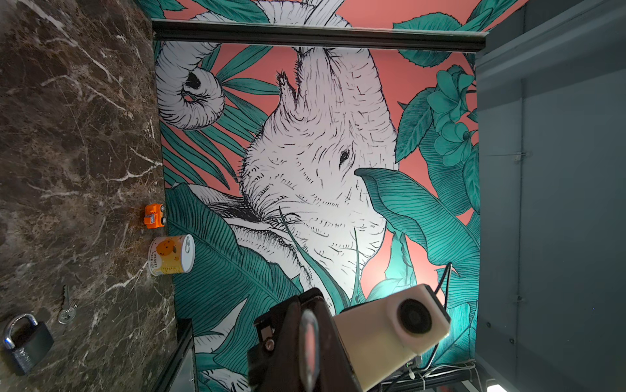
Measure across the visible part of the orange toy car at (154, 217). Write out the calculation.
True size ≈ 4.5 cm
Edges: (154, 204), (154, 228)
Size in pixels = 228 - 204 = 24 px
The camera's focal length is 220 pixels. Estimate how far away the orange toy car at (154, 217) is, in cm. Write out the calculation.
Distance from the camera = focal length * true size / size in pixels = 220 * 4.5 / 24 = 41.2 cm
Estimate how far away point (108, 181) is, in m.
0.340
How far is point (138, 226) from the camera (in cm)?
41.1
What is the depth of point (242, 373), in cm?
65.7
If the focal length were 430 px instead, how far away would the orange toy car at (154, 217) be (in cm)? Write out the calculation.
Distance from the camera = focal length * true size / size in pixels = 430 * 4.5 / 24 = 80.6 cm
